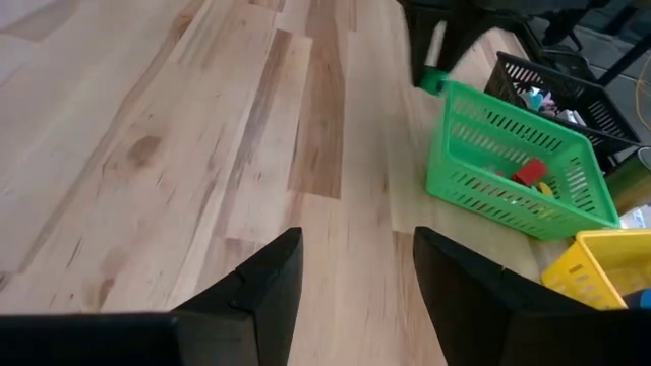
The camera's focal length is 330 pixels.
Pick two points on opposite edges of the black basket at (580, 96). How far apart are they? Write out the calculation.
Real span ≈ 16.8 cm
Edges: (499, 59), (628, 147)
Span in the image = √((628 - 499)² + (147 - 59)²) = 156 px
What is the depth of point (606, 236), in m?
0.249
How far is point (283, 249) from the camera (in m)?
0.087
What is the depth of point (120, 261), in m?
0.194
